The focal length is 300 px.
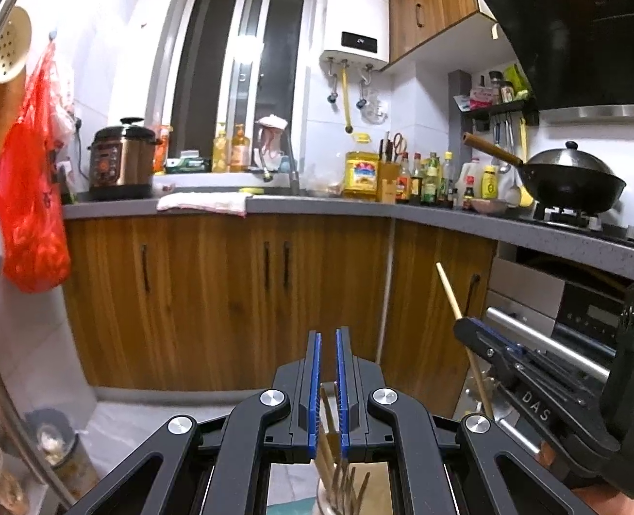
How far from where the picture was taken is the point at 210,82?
1.390m

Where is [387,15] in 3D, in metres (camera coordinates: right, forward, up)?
(0.369, 1.221, 1.348)

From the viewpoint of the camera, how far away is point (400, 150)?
1.353 meters

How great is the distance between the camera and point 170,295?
2.946ft

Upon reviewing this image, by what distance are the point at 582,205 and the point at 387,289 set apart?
743 millimetres

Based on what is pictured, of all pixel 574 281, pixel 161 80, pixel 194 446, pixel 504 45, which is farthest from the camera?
pixel 161 80

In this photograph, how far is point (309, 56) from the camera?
1.410 meters

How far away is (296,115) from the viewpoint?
1549mm

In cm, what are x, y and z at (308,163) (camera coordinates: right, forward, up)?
(-4.8, 146.7, 47.4)

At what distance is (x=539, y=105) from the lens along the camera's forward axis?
788mm

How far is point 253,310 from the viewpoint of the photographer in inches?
38.72

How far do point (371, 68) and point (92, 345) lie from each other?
6.065 feet

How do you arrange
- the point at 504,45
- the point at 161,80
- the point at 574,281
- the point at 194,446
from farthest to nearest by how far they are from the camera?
the point at 161,80, the point at 504,45, the point at 574,281, the point at 194,446

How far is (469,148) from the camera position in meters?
1.304

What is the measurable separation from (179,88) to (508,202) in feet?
5.709

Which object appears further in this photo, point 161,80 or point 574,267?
point 161,80

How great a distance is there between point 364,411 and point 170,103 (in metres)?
1.755

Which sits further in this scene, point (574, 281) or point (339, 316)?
point (339, 316)

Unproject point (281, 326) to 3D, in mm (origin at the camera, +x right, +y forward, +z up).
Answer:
(-126, 1024, -242)

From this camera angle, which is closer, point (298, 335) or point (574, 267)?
point (574, 267)

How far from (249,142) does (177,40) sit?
828mm

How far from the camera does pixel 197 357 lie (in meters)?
0.967

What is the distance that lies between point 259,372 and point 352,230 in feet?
2.025
